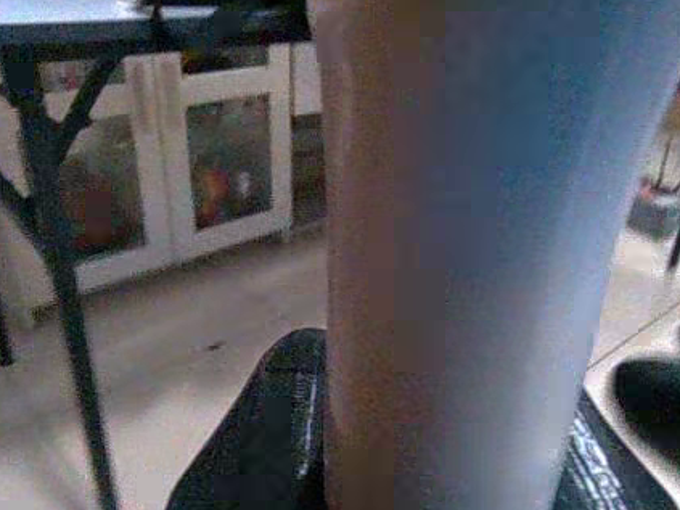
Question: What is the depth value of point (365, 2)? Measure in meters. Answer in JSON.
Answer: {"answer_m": 0.051}

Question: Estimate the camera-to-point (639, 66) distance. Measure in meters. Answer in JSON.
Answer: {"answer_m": 0.050}

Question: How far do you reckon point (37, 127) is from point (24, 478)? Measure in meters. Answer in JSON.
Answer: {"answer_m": 0.552}

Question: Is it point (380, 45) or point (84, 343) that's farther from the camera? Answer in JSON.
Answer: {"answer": "point (84, 343)"}

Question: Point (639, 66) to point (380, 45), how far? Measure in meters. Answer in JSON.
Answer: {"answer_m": 0.020}

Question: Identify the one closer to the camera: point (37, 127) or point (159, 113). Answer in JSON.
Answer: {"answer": "point (37, 127)"}

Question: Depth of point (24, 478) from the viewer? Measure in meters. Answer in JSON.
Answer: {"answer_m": 0.920}

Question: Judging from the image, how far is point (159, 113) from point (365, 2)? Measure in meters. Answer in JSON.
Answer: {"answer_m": 1.282}

